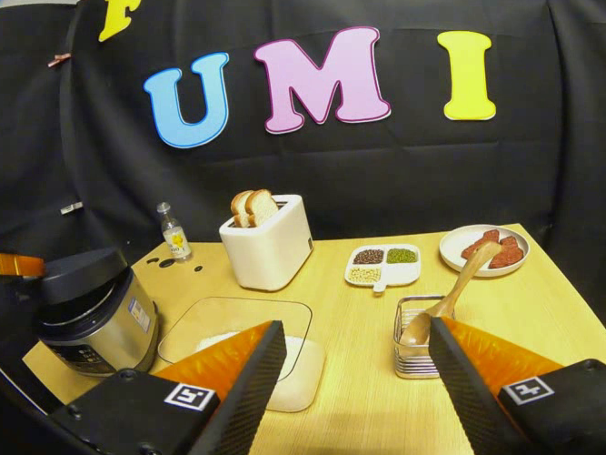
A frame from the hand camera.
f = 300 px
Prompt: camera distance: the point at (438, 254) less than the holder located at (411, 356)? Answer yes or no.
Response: No.

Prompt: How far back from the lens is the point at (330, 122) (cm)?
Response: 75.1 centimetres.

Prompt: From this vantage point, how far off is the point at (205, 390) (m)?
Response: 0.080 metres.

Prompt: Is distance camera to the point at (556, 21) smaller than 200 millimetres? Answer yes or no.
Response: No.

